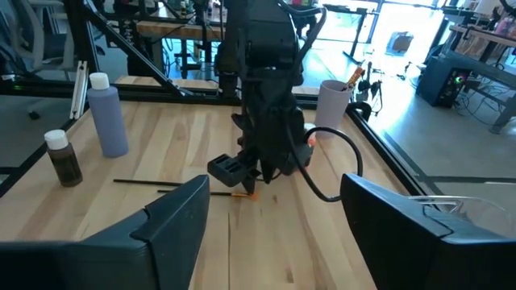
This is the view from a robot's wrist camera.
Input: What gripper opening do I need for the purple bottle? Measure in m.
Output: 0.050
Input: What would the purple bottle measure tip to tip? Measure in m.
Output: 0.165
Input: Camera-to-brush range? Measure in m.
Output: 0.471
